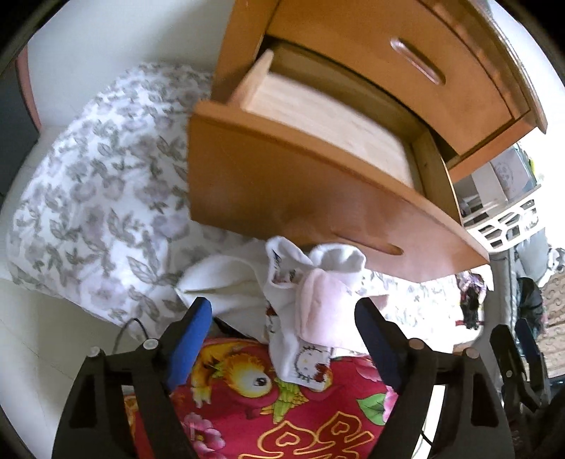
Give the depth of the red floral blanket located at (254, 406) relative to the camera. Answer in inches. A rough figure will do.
6 in
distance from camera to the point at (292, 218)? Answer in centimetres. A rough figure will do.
19 cm
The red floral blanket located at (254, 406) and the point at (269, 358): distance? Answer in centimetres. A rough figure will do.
6 cm
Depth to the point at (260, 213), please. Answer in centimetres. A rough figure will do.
19 cm
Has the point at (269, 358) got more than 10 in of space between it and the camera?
no
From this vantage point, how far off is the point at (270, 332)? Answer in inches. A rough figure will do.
9 in
